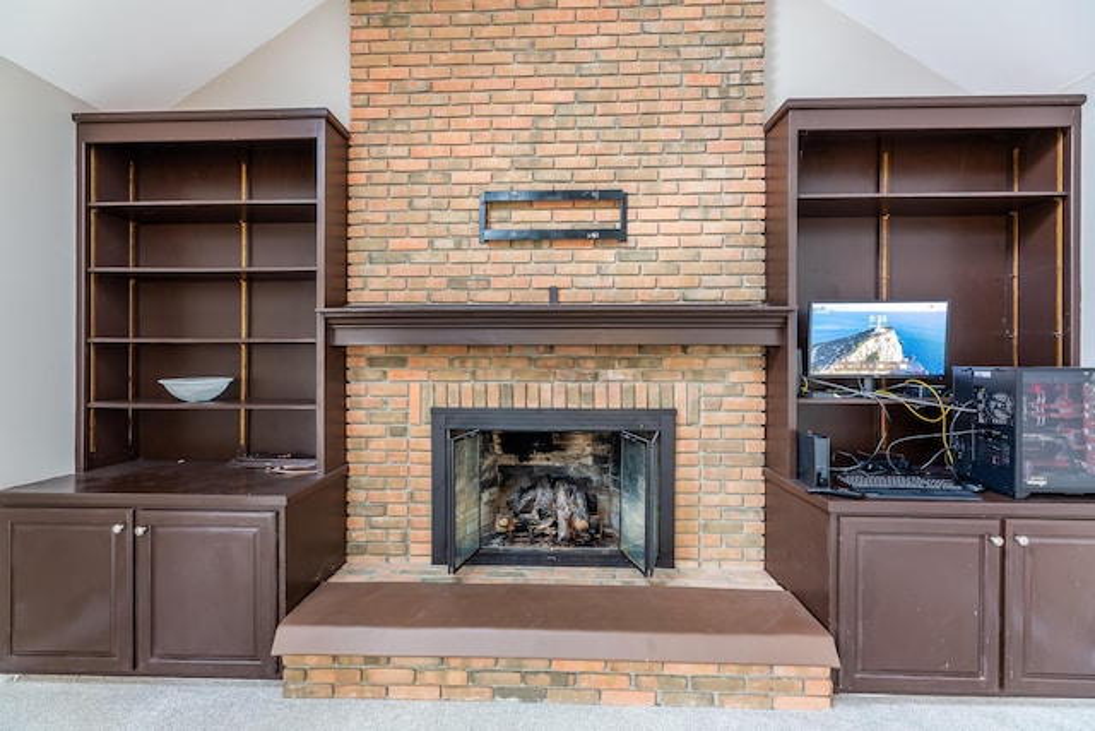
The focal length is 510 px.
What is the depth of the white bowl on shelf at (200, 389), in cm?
238.5
